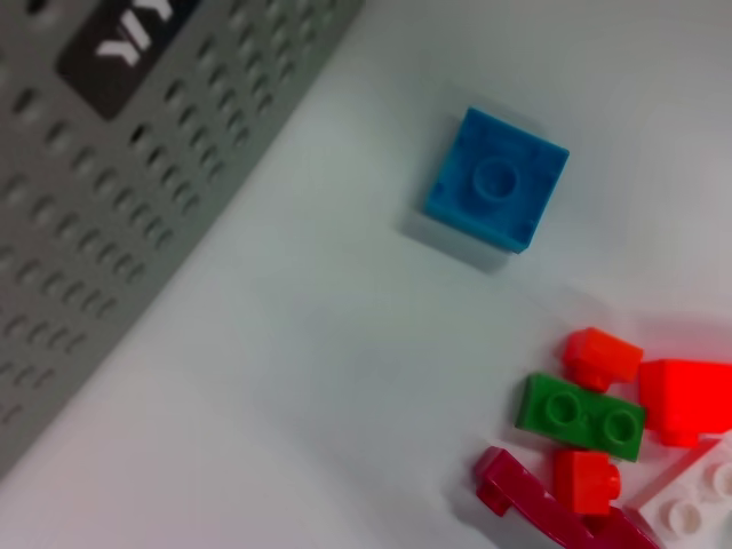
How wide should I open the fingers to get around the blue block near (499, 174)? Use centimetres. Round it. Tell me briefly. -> The width of the blue block near (499, 174) is 3 centimetres.
